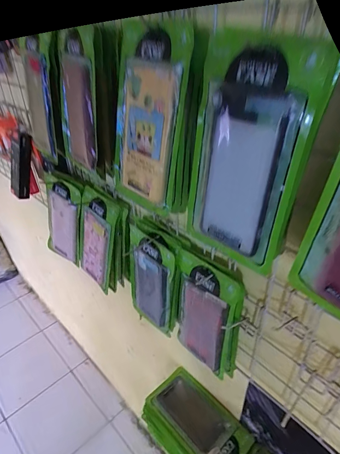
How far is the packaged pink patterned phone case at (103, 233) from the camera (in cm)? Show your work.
Edges: (102, 191), (96, 283)
Actual size ≈ 18.8 cm
Size in pixels = sqrt((102 - 96)^2 + (283 - 191)^2) = 92 px
Focal length ≈ 320 px
Depth = focal length * actual size / size in pixels = 320 * 18.8 / 92 = 65.4 cm
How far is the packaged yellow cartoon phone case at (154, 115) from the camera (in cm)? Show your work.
Edges: (162, 20), (149, 209)
Actual size ≈ 23.2 cm
Size in pixels = sqrt((162 - 149)^2 + (209 - 20)^2) = 189 px
Depth = focal length * actual size / size in pixels = 320 * 23.2 / 189 = 39.3 cm
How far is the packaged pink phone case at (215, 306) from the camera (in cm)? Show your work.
Edges: (182, 249), (231, 376)
Actual size ≈ 21.7 cm
Size in pixels = sqrt((231 - 182)^2 + (376 - 249)^2) = 136 px
Depth = focal length * actual size / size in pixels = 320 * 21.7 / 136 = 51.1 cm
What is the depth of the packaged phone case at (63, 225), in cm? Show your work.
Edges: (64, 179), (64, 258)
Actual size ≈ 17.6 cm
Size in pixels = 258 - 179 = 79 px
Depth = focal length * actual size / size in pixels = 320 * 17.6 / 79 = 71.3 cm
